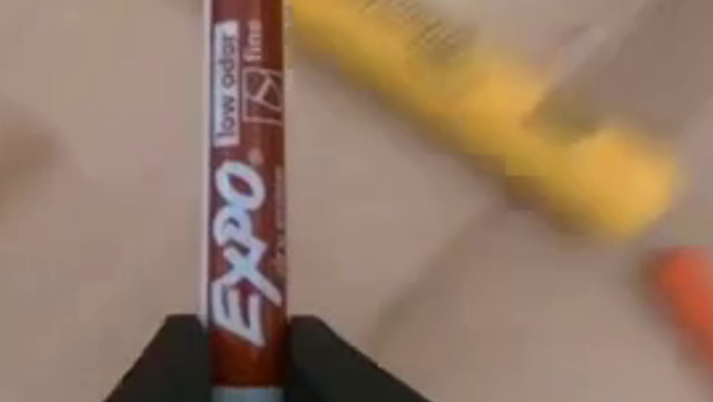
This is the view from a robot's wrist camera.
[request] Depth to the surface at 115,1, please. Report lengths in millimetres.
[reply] 174 millimetres
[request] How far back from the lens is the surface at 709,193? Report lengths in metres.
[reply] 0.200 metres
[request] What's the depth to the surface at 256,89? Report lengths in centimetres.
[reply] 10.3 centimetres
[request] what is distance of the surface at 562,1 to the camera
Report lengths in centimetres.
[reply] 19.5 centimetres
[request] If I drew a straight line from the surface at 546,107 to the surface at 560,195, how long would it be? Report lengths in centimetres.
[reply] 1.8 centimetres
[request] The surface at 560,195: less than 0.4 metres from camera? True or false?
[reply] True
